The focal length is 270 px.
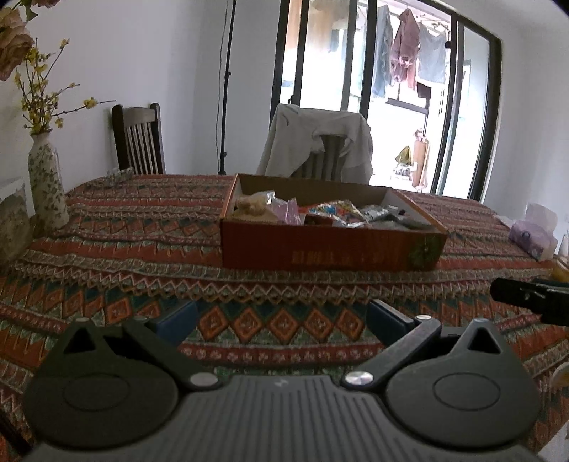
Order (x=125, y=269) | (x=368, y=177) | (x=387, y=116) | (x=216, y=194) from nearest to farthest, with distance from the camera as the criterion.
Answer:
(x=125, y=269), (x=216, y=194), (x=368, y=177), (x=387, y=116)

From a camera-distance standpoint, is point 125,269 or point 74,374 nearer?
point 74,374

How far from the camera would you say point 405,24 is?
76.97 inches

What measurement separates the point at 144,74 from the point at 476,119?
3038 mm

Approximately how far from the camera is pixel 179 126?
150.0 centimetres

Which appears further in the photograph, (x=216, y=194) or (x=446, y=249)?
(x=216, y=194)

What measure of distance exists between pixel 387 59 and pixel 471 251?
260.2cm

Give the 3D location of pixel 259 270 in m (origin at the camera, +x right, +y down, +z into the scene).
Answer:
(-0.031, 0.044, 0.347)

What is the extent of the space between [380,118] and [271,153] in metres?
2.878

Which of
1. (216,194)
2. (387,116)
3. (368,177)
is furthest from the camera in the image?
(387,116)

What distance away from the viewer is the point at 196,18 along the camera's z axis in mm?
1295

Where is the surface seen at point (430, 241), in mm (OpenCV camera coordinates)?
(216, 7, 346)

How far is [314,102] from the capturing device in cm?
197.8

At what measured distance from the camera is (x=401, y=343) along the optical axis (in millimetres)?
75

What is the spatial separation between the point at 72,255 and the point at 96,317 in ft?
0.522

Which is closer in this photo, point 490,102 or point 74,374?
point 74,374

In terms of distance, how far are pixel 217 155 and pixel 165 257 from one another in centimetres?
163.4

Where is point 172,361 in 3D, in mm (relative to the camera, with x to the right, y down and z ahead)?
(-31, 35, 64)

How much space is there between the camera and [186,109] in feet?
5.213

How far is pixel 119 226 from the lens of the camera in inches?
16.37

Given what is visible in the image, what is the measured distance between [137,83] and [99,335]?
1153mm

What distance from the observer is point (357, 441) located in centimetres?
3.8

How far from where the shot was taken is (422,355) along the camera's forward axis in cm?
7.3
